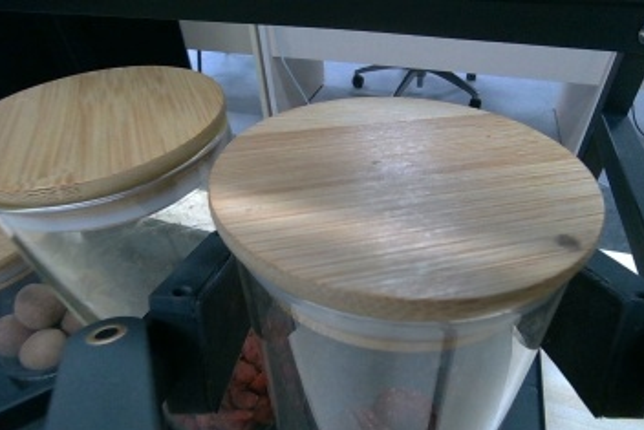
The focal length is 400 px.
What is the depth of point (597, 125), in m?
0.164
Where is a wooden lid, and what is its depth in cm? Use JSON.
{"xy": [407, 207], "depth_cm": 5.3}
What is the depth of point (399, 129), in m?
0.070
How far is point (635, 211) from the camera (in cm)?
11.8
